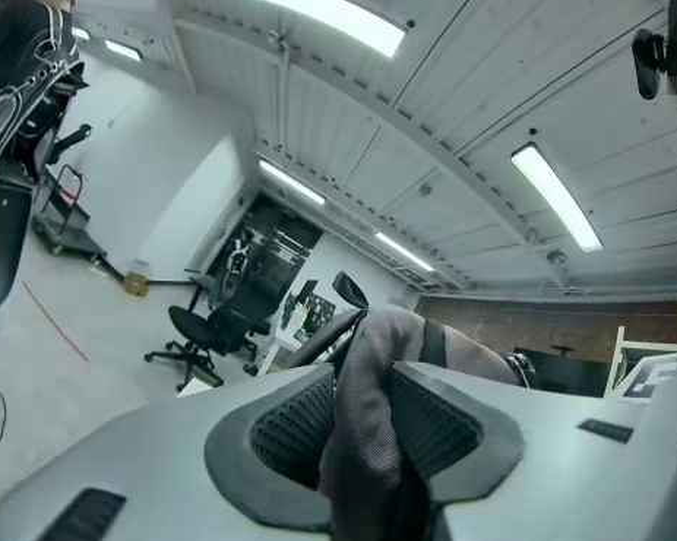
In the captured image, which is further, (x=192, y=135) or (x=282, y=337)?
(x=192, y=135)

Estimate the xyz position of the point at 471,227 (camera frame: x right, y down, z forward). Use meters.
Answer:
(1.822, -0.584, 2.695)

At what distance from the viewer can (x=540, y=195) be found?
5.149 ft

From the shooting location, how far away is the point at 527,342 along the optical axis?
2458mm

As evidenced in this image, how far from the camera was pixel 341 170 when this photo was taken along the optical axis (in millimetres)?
3211

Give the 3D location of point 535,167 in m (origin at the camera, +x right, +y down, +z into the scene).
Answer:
(1.320, -0.689, 1.069)

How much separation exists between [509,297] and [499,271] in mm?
477

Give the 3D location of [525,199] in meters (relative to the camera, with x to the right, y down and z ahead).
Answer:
(1.890, -0.709, 1.735)

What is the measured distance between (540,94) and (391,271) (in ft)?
13.525

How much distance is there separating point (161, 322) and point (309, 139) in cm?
302.4

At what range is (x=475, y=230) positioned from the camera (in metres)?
2.693

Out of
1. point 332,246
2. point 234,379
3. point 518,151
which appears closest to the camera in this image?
point 518,151

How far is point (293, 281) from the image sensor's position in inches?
189.42

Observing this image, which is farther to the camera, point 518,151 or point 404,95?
point 404,95

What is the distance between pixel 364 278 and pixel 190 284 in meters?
3.687

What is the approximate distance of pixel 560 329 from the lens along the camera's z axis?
206.3 centimetres

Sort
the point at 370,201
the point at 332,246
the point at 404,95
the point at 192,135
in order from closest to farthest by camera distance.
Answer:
the point at 404,95 → the point at 192,135 → the point at 370,201 → the point at 332,246

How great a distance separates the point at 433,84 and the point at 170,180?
3.206 meters

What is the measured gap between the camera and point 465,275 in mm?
4055

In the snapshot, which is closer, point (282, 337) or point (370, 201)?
point (282, 337)

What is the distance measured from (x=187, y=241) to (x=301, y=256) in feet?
7.500

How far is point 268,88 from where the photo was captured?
2.221 metres

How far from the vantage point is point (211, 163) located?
2.793 metres
